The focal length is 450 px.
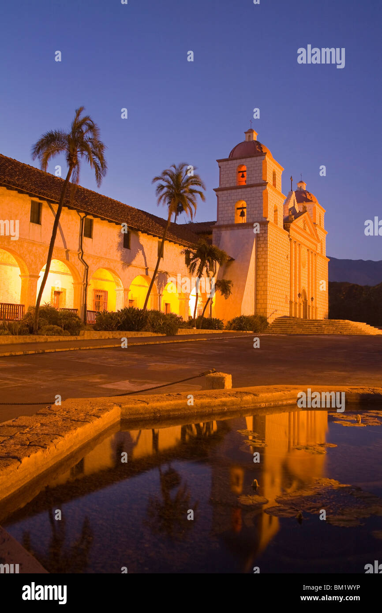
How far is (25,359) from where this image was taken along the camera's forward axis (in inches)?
428

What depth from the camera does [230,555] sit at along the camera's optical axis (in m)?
2.45

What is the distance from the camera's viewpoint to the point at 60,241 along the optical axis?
21578 millimetres

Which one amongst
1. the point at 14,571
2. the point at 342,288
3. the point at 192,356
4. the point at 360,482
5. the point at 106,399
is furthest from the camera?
the point at 342,288

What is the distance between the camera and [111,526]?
2768 mm

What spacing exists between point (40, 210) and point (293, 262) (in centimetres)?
2420

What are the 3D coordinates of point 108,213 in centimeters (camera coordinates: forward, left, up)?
(2481, 457, 518)

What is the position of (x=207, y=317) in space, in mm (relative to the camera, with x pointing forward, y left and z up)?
(32969, -1254, -830)

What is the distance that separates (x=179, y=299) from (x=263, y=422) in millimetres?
26231

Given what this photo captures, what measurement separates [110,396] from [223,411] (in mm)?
1628

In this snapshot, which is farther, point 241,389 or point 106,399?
point 241,389

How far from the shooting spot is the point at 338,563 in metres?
2.41

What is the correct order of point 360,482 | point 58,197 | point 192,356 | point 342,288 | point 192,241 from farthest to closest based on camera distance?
point 342,288
point 192,241
point 58,197
point 192,356
point 360,482

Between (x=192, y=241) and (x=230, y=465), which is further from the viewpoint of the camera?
(x=192, y=241)

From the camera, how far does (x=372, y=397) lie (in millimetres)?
6996

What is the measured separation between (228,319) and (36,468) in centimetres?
3067

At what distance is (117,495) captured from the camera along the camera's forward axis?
326 centimetres

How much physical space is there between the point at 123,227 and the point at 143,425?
69.6ft

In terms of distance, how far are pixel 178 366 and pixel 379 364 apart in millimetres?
5424

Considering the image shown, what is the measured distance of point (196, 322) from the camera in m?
30.3

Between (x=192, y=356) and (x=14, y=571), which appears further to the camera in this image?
(x=192, y=356)

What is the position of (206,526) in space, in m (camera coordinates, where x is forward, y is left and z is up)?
(2.77, -0.10, -1.36)

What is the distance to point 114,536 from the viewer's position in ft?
8.66
